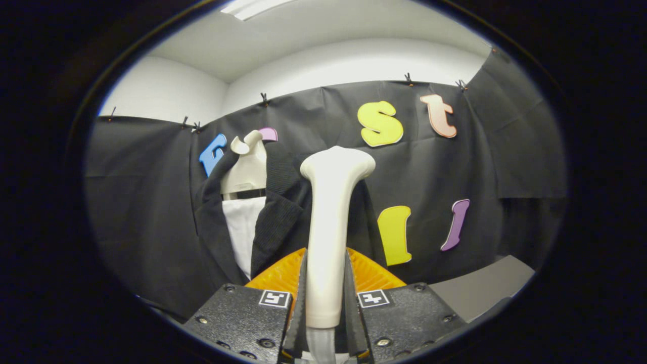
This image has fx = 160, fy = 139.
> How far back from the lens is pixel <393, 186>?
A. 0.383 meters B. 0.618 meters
B
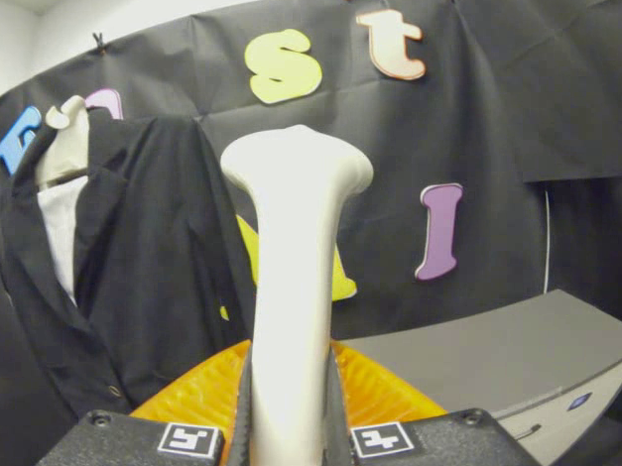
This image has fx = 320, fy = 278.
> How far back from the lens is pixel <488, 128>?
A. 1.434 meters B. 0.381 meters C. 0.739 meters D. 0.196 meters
C
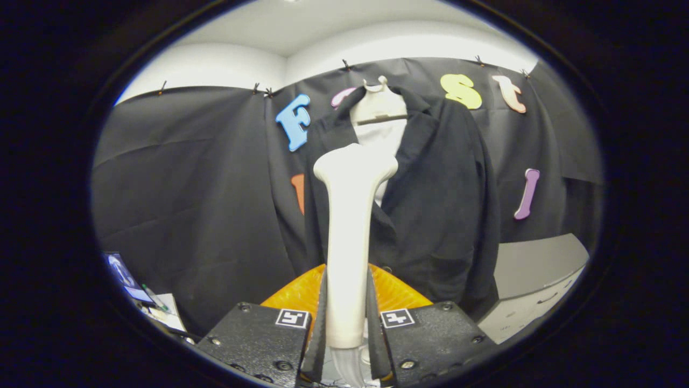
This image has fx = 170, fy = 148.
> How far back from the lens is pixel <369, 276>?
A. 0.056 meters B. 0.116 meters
B
